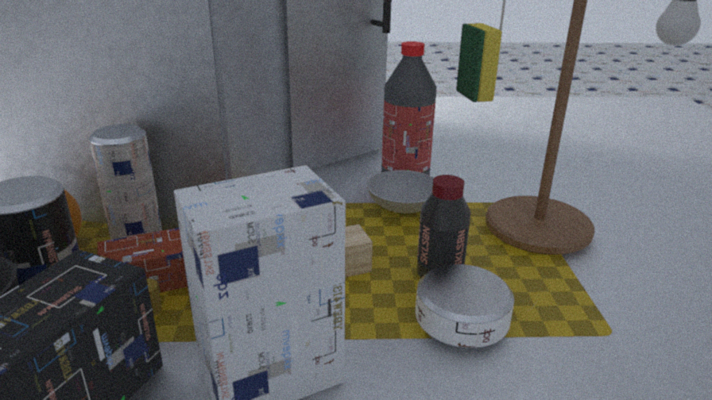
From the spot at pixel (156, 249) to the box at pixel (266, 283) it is 9 in.
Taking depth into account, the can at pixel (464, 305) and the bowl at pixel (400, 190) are 11 in apart.
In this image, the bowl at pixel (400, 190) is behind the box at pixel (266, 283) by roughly 15 in.
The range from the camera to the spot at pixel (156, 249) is 21 in.
